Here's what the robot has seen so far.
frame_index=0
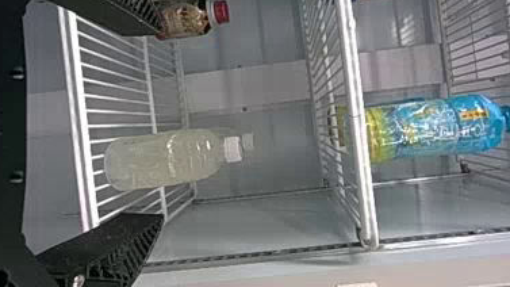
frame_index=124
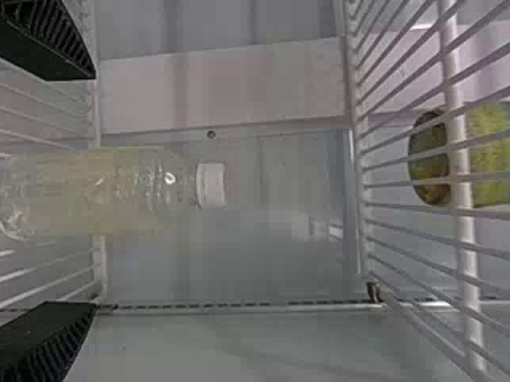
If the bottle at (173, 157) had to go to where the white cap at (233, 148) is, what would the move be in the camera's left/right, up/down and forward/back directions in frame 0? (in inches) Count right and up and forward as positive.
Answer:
(+2.5, +0.4, +0.7)
